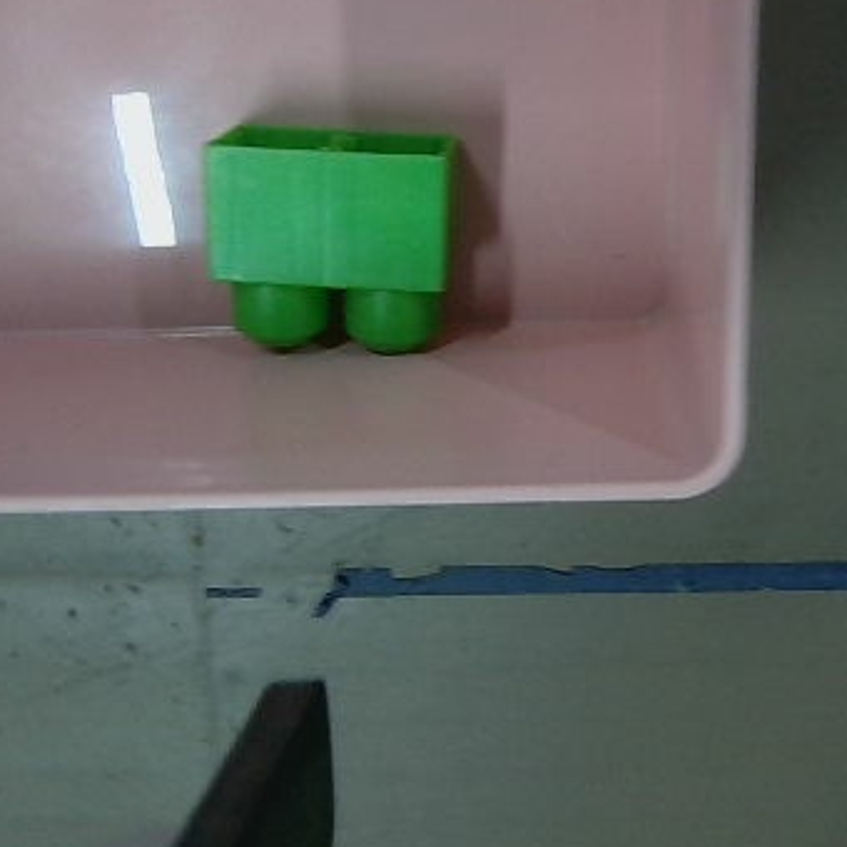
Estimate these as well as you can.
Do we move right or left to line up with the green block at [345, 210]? left
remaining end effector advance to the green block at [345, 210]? ~15.6 cm
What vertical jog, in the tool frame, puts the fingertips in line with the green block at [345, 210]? up: 6.0 cm
